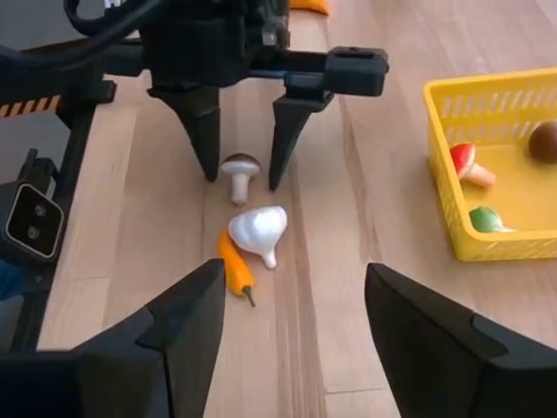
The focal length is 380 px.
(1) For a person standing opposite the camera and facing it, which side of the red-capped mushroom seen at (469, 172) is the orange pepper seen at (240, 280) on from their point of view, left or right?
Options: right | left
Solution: right
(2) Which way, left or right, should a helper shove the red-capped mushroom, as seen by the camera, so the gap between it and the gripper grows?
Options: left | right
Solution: right
